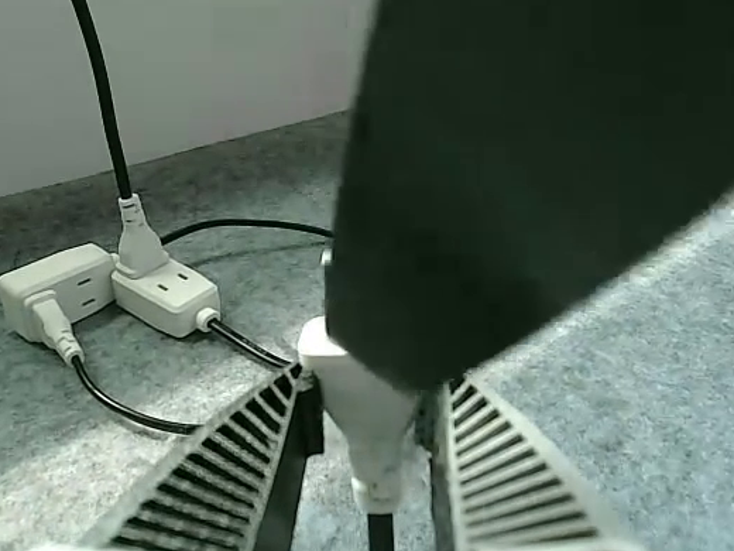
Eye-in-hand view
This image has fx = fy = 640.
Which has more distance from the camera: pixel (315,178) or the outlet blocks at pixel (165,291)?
Pixel (315,178), by depth.
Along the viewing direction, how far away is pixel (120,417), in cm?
The camera is 25.5 cm from pixel (120,417).
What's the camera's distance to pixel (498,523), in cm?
Looks like 8.6 cm.
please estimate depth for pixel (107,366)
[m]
Approximately 0.279 m.
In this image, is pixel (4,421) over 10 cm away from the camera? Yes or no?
yes
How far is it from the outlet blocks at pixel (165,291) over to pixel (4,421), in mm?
It's about 82 mm.
